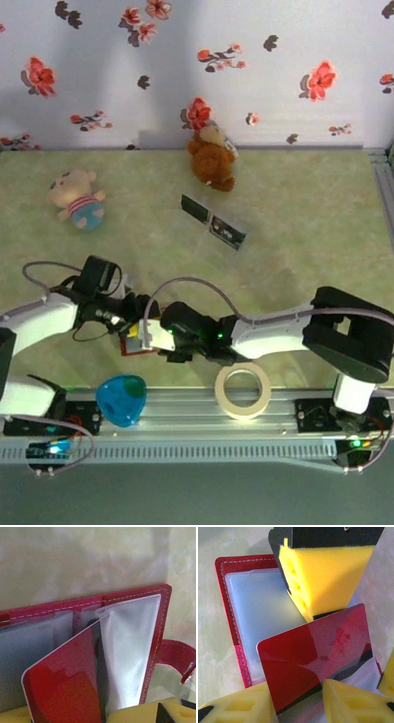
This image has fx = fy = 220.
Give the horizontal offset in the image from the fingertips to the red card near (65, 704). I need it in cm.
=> Best guess: 1.5cm to the left.
